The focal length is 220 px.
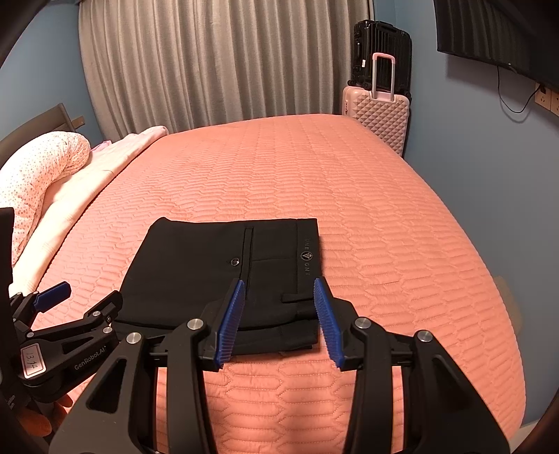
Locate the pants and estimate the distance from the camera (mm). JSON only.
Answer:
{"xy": [216, 265], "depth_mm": 323}

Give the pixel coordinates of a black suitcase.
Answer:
(381,48)

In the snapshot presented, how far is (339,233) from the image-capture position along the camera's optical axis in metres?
0.39

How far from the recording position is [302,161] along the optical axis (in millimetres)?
627

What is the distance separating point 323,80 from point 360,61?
37.4 centimetres

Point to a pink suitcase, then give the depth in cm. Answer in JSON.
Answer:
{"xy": [377, 111], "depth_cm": 111.8}

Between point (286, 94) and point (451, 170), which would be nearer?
point (451, 170)

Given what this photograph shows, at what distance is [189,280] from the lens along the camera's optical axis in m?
0.30

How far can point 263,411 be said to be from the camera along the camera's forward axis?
18.3 centimetres

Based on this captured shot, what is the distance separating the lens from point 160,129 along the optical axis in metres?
1.14

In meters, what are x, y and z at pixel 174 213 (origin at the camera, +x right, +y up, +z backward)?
(-0.250, 0.039, -0.481)

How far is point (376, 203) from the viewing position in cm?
45.7

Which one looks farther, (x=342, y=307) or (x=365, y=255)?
(x=365, y=255)

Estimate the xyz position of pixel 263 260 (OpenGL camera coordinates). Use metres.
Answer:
(-0.022, -0.046, -0.320)

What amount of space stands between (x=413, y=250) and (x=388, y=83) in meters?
1.24

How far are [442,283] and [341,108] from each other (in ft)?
5.01

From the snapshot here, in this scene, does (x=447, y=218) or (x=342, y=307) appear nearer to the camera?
(x=342, y=307)

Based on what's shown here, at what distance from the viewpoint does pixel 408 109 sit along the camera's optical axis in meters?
1.08

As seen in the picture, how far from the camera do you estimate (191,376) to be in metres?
0.06

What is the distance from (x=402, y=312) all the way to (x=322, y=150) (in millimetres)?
576
